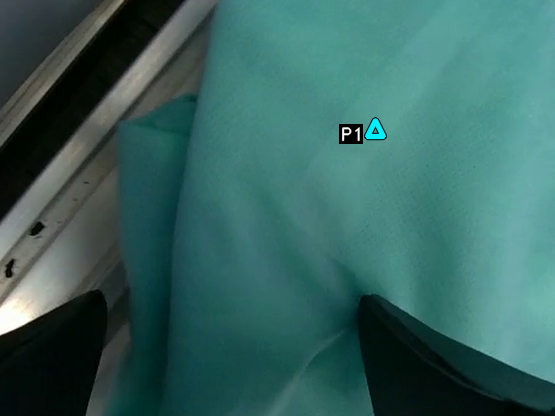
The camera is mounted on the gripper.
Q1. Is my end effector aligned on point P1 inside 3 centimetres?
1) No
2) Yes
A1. 1)

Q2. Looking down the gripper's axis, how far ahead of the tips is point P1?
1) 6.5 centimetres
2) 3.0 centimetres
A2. 2)

